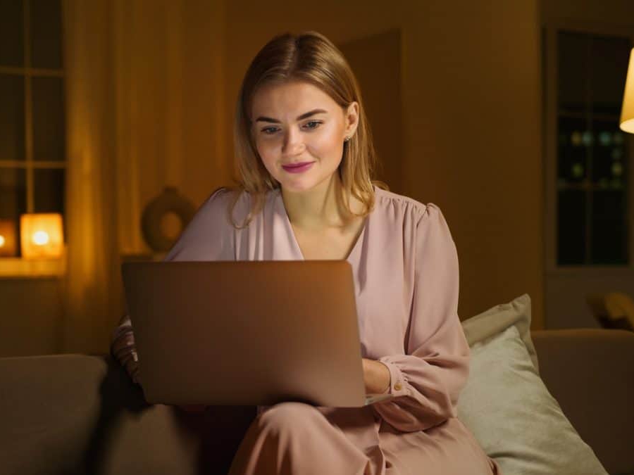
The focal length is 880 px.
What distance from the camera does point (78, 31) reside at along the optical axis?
15.8ft

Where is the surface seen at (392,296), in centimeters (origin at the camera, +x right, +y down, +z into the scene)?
(14, 11, 160)

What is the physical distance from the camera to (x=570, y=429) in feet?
6.08

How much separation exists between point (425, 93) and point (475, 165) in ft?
1.54

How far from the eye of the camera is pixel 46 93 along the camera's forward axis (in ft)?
16.3

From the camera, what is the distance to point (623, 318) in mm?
4027

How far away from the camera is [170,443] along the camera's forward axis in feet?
5.22

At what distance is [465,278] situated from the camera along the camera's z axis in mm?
4369

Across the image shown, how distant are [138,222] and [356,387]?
3.89 metres

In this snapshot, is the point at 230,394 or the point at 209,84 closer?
the point at 230,394

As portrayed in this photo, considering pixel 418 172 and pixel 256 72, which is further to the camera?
pixel 418 172

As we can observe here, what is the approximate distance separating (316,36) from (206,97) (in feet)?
12.6

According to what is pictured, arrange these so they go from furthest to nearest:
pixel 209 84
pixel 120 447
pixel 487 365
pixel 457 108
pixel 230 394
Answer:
pixel 209 84 > pixel 457 108 > pixel 487 365 > pixel 120 447 > pixel 230 394

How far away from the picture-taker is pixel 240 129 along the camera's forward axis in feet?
5.43

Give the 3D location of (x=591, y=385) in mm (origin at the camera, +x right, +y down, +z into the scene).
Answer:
(631, 340, 2025)

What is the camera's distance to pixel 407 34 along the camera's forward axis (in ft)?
15.2

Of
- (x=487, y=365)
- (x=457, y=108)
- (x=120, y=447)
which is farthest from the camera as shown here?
(x=457, y=108)

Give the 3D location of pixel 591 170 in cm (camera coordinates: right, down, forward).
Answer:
(194, -47, 622)

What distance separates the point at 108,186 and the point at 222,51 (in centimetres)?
116

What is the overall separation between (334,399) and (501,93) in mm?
3351

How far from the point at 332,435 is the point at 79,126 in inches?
153

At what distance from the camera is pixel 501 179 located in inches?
172

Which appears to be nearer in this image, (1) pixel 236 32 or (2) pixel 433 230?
(2) pixel 433 230
